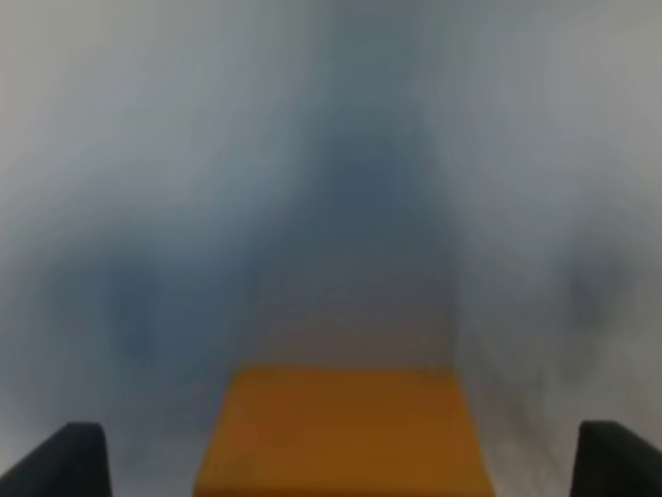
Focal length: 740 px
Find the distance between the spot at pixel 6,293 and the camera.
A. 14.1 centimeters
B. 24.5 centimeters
A. 14.1 centimeters
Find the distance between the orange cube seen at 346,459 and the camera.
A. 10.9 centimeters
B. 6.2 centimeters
A. 10.9 centimeters
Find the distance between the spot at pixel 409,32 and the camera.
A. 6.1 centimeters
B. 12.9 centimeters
B. 12.9 centimeters
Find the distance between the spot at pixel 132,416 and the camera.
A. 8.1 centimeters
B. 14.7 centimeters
B. 14.7 centimeters
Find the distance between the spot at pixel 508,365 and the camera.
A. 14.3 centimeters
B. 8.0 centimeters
A. 14.3 centimeters
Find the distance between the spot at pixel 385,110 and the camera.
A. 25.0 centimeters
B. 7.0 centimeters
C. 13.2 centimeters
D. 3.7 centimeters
C. 13.2 centimeters
